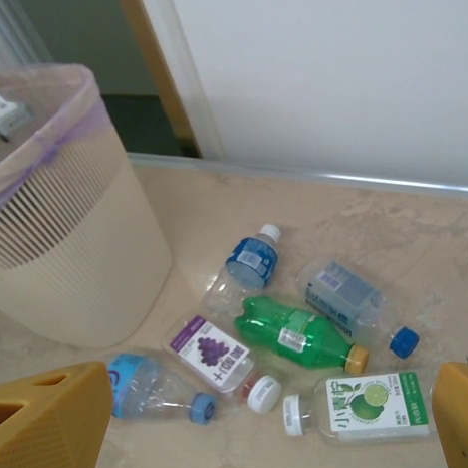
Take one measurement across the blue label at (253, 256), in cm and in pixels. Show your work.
Real span ~ 5.9 cm
Edges: (237, 247), (274, 269)
Span in pixels = sqrt((274 - 237)**2 + (269 - 247)**2) = 43 px
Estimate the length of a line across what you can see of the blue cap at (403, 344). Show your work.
Real span ~ 3.1 cm
Edges: (397, 354), (412, 330)
Span in pixels = sqrt((412 - 397)**2 + (354 - 330)**2) = 28 px
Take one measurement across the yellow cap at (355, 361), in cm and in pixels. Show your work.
Real span ~ 3.0 cm
Edges: (351, 373), (362, 347)
Span in pixels = sqrt((362 - 351)**2 + (373 - 347)**2) = 28 px
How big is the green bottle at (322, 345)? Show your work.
Real span ~ 15.2 cm
Edges: (244, 313), (366, 363)
Span in pixels = sqrt((366 - 244)**2 + (363 - 313)**2) = 132 px
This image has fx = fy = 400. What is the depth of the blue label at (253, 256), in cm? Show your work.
Depth = focal length * real span / span in pixels = 400 * 5.9 / 43 = 54.9 cm
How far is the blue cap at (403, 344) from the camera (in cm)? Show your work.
Depth = focal length * real span / span in pixels = 400 * 3.1 / 28 = 44.3 cm
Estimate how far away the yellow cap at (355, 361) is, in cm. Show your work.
Depth = focal length * real span / span in pixels = 400 * 3.0 / 28 = 42.9 cm
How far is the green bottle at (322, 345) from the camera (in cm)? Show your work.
Depth = focal length * real span / span in pixels = 400 * 15.2 / 132 = 46.1 cm
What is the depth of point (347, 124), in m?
0.703
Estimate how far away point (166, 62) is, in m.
0.769
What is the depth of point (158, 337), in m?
0.547
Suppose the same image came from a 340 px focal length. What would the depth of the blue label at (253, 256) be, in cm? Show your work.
Depth = focal length * real span / span in pixels = 340 * 5.9 / 43 = 46.7 cm
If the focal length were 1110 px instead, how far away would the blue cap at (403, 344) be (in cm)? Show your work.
Depth = focal length * real span / span in pixels = 1110 * 3.1 / 28 = 122.9 cm
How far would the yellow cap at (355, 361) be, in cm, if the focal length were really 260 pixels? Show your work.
Depth = focal length * real span / span in pixels = 260 * 3.0 / 28 = 27.9 cm
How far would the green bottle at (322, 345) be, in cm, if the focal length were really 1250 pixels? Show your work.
Depth = focal length * real span / span in pixels = 1250 * 15.2 / 132 = 143.9 cm
